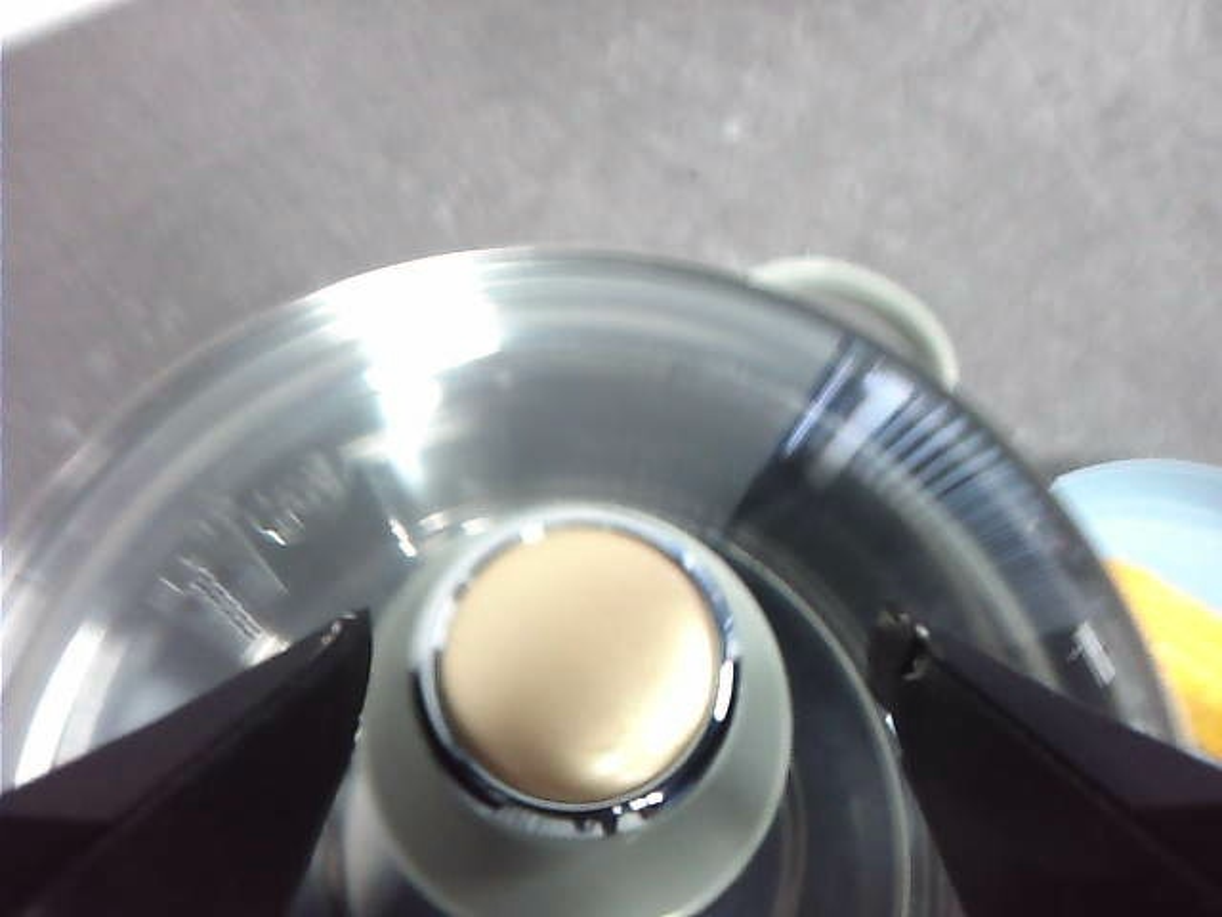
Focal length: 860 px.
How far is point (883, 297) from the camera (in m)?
0.25
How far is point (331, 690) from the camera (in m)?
0.11
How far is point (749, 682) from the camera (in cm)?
14.5
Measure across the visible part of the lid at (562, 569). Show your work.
Physical size ~ 23.8 cm
Edges: (70, 467), (1159, 694)
Apparent size = sqrt((1159 - 70)**2 + (694 - 467)**2) = 1112 px
